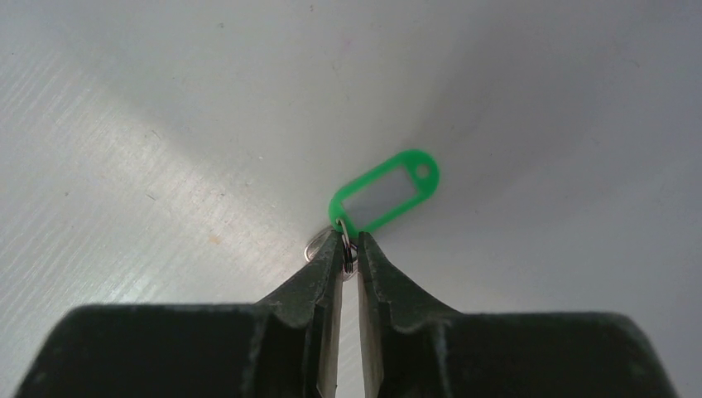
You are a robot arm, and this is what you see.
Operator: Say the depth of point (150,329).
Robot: It's 32 millimeters away.
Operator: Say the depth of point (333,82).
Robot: It's 135 millimeters away.
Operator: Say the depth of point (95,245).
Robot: It's 154 millimeters away.
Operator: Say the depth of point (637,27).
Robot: It's 130 millimeters away.
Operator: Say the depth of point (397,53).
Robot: It's 132 millimeters away.
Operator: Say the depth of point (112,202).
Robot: It's 148 millimeters away.
